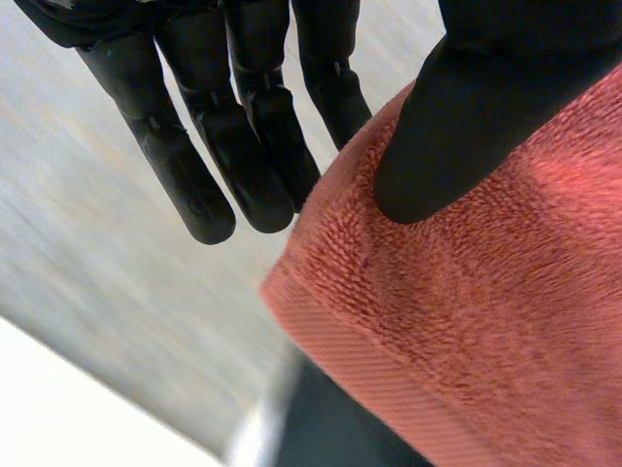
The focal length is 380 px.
A string stretched from point x=111, y=410 to point x=97, y=108 would measure 17 in.
The 3D distance between point x=85, y=163 and point x=86, y=421 comes to 14 in.
Looking through the camera, point x=85, y=113 is about 21 in away.
The distance of point x=323, y=163 from point x=85, y=113 is about 14 in.
The estimated depth of point x=86, y=421 from the camera is 19 in.
